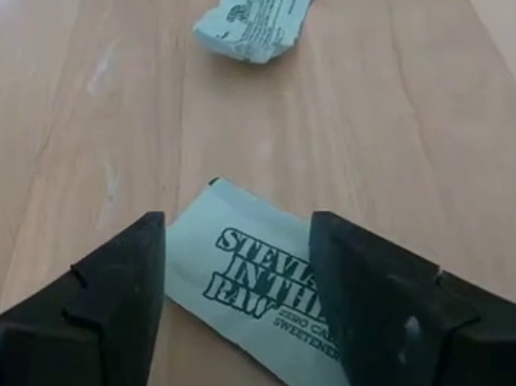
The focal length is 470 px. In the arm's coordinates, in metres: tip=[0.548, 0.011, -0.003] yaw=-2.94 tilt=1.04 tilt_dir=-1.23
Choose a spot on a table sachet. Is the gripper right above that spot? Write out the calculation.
Table sachet: pixel (269, 292)
Spot straight below the gripper: (242, 246)
Gap right in the picture: about 0.005 m
Gap up in the picture: about -0.012 m
Picture right, in the arm's axes = (cos(yaw), sin(yaw)) = (cos(-2.94), sin(-2.94)) = (-0.980, -0.200)
Picture up, in the arm's axes = (-sin(yaw), cos(yaw)) = (0.200, -0.980)
Move = gap right * picture right + gap up * picture up = 0.005 * (-0.980, -0.200) + (-0.012) * (0.200, -0.980) = (-0.007, 0.011) m
New position = tip + move = (0.548, 0.011) + (-0.007, 0.011) = (0.541, 0.022) m
Distance to move = sqrt((-0.007)^2 + 0.011^2) = 0.013 m
Lined up (within 0.02 m)? 0.013 < 0.02, so yes
